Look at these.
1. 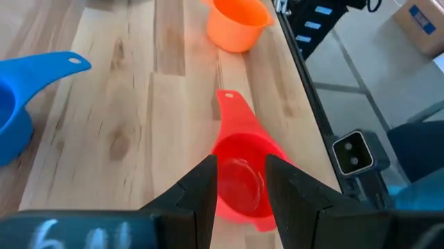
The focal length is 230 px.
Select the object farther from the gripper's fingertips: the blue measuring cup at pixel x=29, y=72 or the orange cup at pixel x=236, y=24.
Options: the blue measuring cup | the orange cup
the orange cup

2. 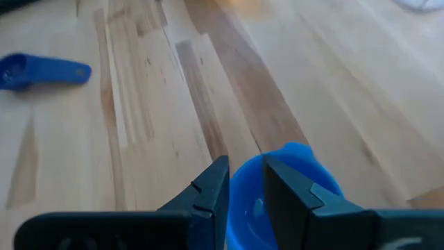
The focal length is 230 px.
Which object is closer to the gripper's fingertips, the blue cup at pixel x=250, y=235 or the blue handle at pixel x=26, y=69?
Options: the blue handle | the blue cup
the blue cup

